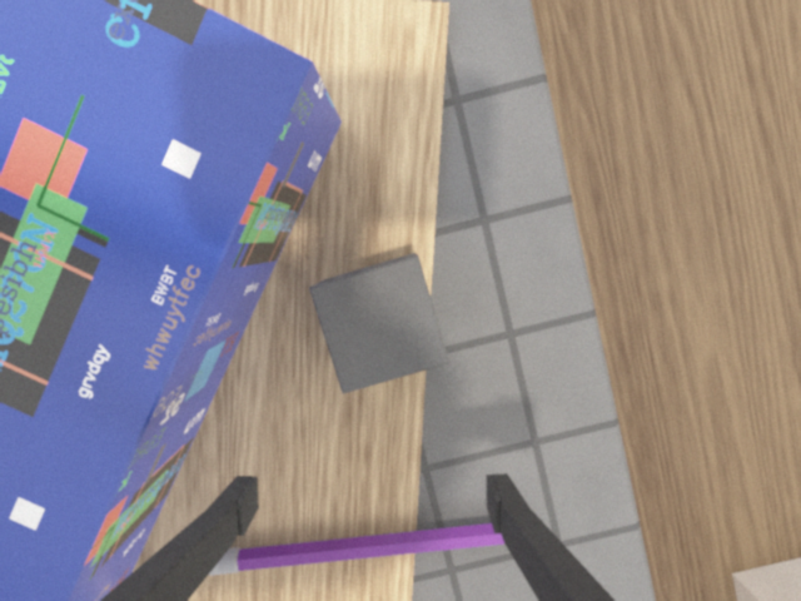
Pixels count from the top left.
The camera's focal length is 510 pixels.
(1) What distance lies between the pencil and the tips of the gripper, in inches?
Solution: 2.8 in
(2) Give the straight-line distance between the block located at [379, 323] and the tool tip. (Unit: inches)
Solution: 2.0 in
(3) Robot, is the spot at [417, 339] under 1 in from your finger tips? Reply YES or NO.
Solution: NO
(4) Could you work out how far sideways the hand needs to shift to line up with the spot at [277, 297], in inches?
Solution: left 1.6 in
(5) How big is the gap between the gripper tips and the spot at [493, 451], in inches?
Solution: 3.1 in
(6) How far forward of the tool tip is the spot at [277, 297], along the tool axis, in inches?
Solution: 2.3 in
